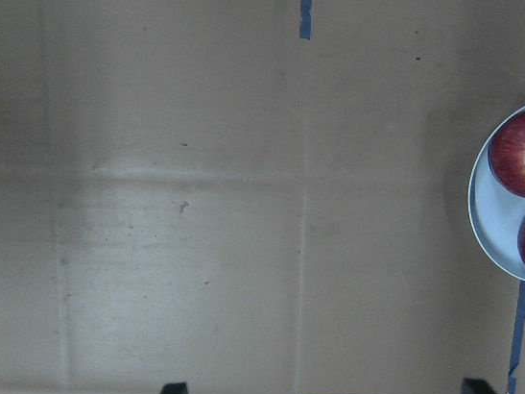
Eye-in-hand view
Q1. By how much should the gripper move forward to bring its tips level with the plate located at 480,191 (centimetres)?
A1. 28.5

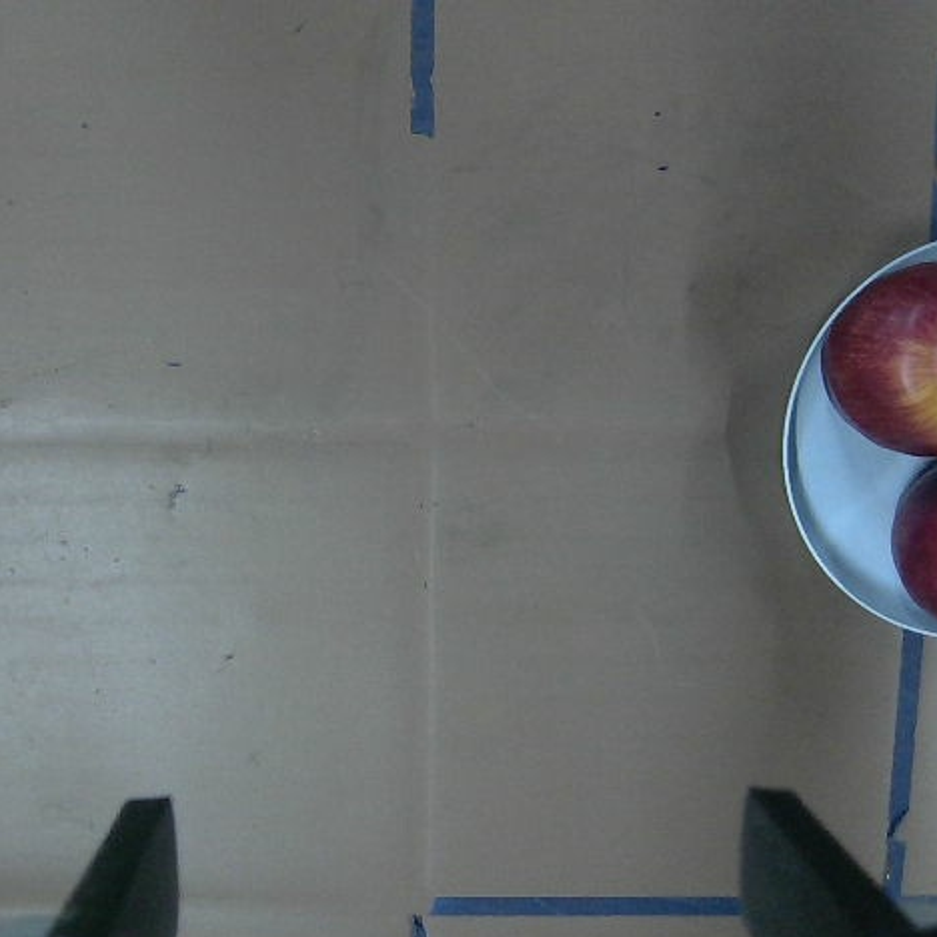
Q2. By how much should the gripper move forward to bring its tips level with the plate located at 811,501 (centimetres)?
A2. 27.2

